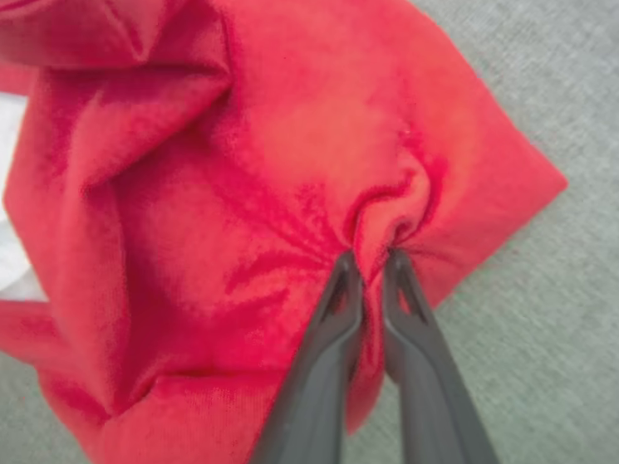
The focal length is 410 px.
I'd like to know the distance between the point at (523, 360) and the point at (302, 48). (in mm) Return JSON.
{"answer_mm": 123}
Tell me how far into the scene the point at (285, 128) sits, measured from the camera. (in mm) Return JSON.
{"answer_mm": 134}
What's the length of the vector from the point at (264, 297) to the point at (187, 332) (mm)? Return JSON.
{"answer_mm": 28}
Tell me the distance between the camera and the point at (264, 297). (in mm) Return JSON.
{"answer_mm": 129}
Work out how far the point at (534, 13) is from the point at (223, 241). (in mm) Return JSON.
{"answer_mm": 132}
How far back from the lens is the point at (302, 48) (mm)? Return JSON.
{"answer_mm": 136}
